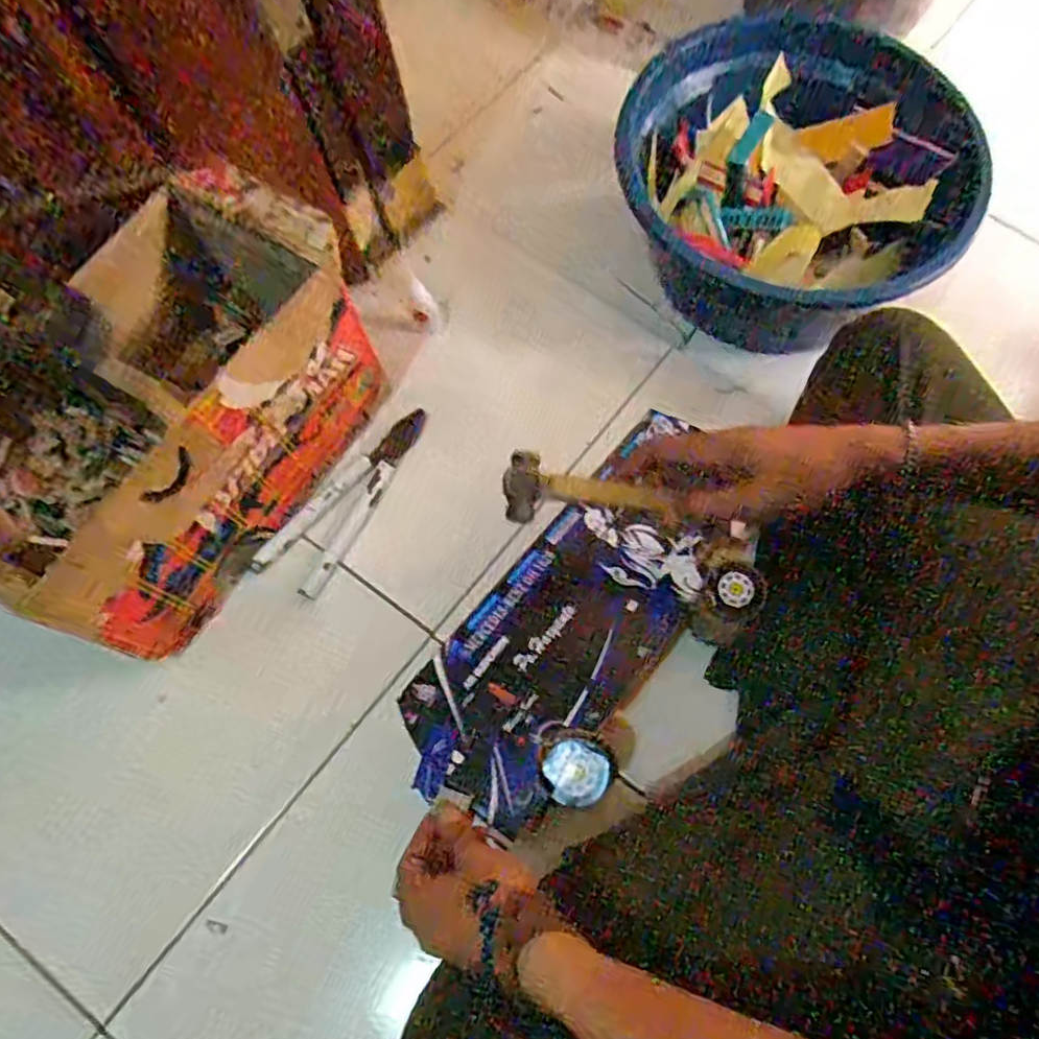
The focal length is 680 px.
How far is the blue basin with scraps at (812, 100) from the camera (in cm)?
70.4
